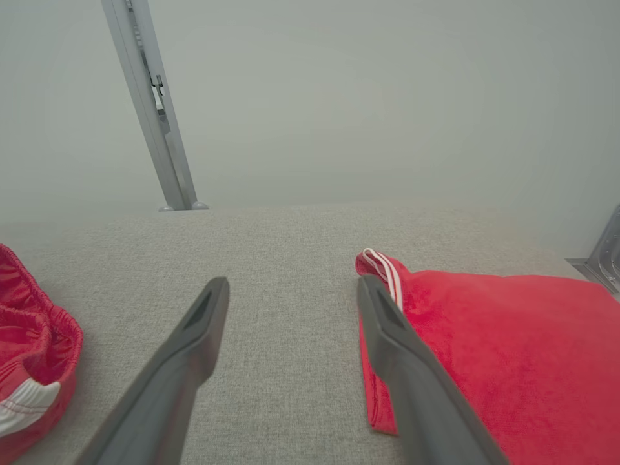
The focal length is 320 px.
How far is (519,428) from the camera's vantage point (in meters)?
0.159

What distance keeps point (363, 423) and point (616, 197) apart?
0.855 metres

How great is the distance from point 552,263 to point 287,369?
0.974 feet

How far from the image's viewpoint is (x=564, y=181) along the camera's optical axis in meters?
0.704

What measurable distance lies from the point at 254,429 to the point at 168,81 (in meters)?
0.632

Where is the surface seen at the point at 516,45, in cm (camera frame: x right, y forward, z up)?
(35.4, 58.1, 32.1)

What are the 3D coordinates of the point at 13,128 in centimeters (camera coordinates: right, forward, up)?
(-61.5, 61.9, 21.8)

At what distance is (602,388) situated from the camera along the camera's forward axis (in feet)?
0.574

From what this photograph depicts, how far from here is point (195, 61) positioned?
0.587 metres

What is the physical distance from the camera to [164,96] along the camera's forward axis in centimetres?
61.5

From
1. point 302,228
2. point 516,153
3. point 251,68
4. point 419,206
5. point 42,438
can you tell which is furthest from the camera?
point 516,153

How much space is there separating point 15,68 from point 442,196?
2.914 ft

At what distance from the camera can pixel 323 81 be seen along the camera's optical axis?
0.608 meters

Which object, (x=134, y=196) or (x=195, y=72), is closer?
(x=195, y=72)

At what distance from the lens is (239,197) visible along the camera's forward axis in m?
0.725

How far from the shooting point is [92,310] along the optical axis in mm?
251

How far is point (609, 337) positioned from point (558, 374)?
0.202 feet

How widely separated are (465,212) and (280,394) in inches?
13.36

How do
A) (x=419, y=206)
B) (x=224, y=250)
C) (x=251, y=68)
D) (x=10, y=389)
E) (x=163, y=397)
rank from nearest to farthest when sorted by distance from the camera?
(x=163, y=397) < (x=10, y=389) < (x=224, y=250) < (x=419, y=206) < (x=251, y=68)

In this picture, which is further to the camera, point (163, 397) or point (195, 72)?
point (195, 72)

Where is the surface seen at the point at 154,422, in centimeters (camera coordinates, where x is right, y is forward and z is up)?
(-3.0, 5.5, -3.6)

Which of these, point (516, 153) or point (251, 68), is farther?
point (516, 153)

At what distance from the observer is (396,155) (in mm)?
678
